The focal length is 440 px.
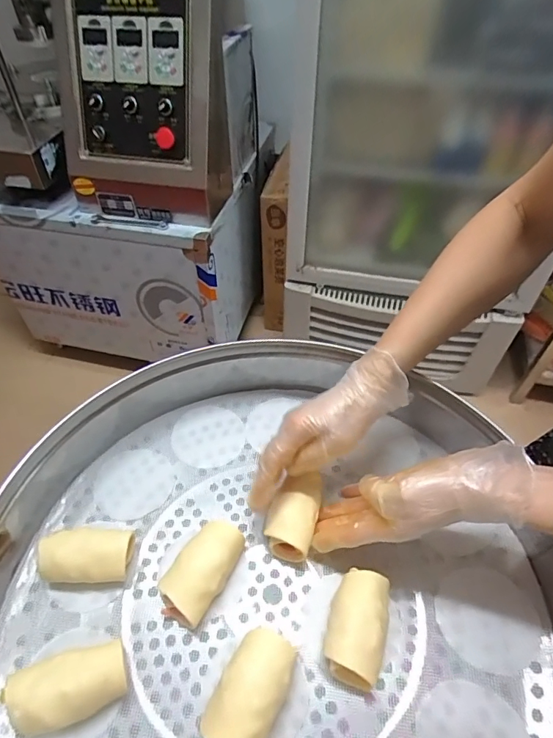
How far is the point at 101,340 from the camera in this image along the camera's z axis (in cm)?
135.5

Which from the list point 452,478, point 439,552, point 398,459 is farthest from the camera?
point 398,459

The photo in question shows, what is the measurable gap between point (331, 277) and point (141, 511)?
0.943m

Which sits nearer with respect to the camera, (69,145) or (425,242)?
(69,145)

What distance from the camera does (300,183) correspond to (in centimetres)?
115.2

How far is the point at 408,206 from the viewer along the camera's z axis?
1.172 metres

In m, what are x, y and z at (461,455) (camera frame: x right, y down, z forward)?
(0.149, 0.071, 0.355)

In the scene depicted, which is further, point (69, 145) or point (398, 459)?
point (69, 145)

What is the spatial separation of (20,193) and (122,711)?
1.126 m

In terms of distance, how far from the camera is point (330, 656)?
345mm

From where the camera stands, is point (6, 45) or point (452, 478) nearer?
point (452, 478)

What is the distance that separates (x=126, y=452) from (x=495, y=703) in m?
0.431

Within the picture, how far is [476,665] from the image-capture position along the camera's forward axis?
14.47 inches

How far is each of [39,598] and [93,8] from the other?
3.304 ft

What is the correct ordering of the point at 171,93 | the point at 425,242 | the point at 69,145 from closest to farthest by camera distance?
the point at 171,93, the point at 69,145, the point at 425,242

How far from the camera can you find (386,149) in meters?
1.086

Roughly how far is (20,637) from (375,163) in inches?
45.17

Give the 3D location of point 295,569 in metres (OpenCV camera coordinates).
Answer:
(0.019, 0.201, 0.423)

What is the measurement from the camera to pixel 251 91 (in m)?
1.143

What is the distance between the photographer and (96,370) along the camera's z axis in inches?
57.62

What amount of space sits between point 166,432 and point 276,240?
944mm

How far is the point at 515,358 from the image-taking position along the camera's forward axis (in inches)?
53.95

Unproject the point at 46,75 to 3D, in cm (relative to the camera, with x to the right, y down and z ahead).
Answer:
(-57.1, -72.2, 111.1)
